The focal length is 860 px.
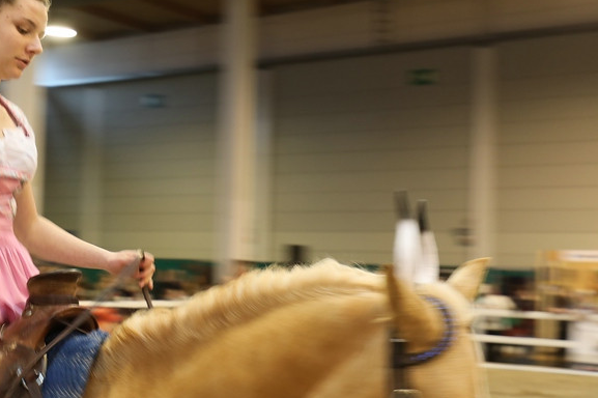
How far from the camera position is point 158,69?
57.5ft

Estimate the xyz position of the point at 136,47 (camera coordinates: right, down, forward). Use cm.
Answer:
(-339, -317, 1776)

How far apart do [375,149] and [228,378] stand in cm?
1444

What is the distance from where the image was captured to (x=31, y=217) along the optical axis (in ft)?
6.44

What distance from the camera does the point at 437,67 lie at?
15.2 metres

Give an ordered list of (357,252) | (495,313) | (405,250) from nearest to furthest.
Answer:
1. (405,250)
2. (495,313)
3. (357,252)

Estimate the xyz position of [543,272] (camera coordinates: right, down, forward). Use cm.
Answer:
(364, 110, 1341)

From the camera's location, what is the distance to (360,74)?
52.4 ft

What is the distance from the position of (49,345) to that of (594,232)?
43.6ft

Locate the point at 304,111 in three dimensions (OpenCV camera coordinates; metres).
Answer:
(0.08, -1.66, 16.47)

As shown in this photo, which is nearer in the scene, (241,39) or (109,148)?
(241,39)

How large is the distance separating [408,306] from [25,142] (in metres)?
0.85

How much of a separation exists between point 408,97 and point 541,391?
6.98 m

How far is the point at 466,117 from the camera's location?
591 inches

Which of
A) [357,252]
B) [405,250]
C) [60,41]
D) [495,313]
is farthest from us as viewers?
[60,41]

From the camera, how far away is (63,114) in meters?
19.2

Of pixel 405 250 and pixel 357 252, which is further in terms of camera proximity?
pixel 357 252

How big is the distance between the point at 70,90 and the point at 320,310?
1846 centimetres

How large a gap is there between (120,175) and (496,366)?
964cm

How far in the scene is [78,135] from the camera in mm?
19004

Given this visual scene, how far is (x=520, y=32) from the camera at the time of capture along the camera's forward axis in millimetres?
14390

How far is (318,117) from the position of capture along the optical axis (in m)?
16.3
